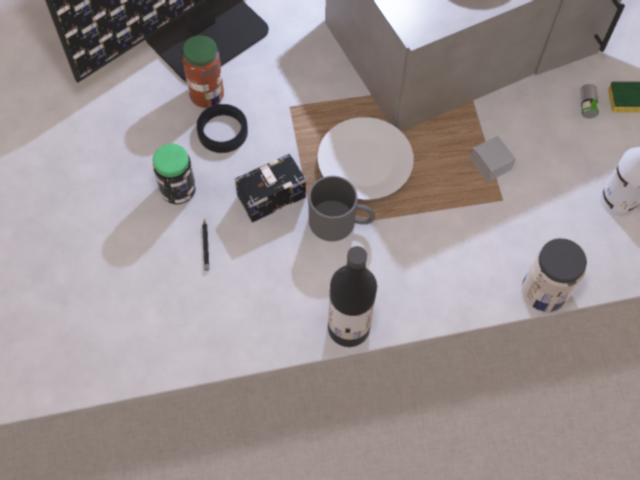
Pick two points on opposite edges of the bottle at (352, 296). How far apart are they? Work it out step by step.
Actual size ≈ 7.3 cm
Endpoints: (329, 294), (375, 298)
Size in pixels = √((375 − 329)² + (298 − 294)²) = 46 px
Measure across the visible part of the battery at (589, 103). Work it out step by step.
Actual size ≈ 6.8 cm
Endpoints: (588, 84), (590, 117)
Size in pixels = √((590 − 588)² + (117 − 84)²) = 33 px
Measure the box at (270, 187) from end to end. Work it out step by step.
Actual size ≈ 12.7 cm
Endpoints: (240, 202), (301, 173)
Size in pixels = √((301 − 240)² + (202 − 173)²) = 68 px
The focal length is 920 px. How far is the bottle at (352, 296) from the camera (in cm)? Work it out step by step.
Distance from the camera = focal length × actual size ÷ size in pixels = 920 × 7.3 ÷ 46 = 146.0 cm
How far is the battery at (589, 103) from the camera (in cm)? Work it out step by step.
Distance from the camera = focal length × actual size ÷ size in pixels = 920 × 6.8 ÷ 33 = 189.6 cm
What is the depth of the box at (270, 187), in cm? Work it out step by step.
Distance from the camera = focal length × actual size ÷ size in pixels = 920 × 12.7 ÷ 68 = 171.8 cm
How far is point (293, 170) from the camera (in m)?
1.71
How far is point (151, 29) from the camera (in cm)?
178.3
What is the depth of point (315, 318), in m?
1.65
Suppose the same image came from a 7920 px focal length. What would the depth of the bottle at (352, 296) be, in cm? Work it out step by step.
Distance from the camera = focal length × actual size ÷ size in pixels = 7920 × 7.3 ÷ 46 = 1256.9 cm
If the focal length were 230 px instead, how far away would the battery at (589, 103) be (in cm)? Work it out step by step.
Distance from the camera = focal length × actual size ÷ size in pixels = 230 × 6.8 ÷ 33 = 47.4 cm
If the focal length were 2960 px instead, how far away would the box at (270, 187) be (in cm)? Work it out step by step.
Distance from the camera = focal length × actual size ÷ size in pixels = 2960 × 12.7 ÷ 68 = 552.8 cm
